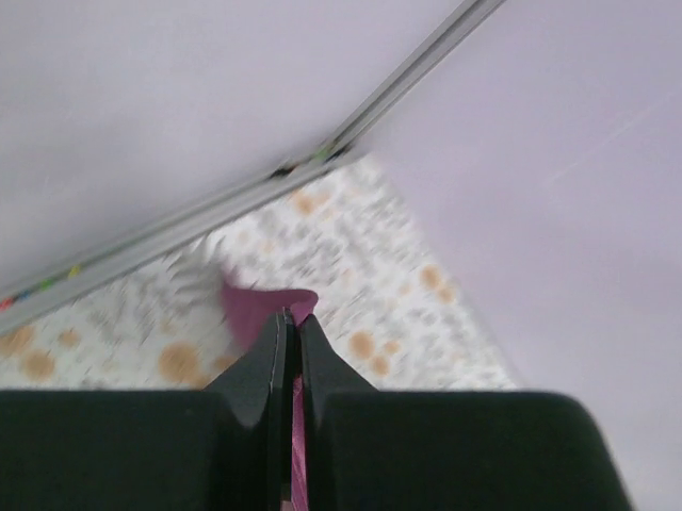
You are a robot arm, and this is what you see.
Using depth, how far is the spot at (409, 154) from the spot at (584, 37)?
28.7 cm.
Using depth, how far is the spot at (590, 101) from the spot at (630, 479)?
61.2 cm.
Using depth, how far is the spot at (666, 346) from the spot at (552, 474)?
75.3 cm.
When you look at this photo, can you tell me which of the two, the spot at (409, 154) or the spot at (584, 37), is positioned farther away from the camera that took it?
The spot at (409, 154).
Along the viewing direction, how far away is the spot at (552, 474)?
3.1 cm.
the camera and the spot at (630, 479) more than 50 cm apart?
Yes.
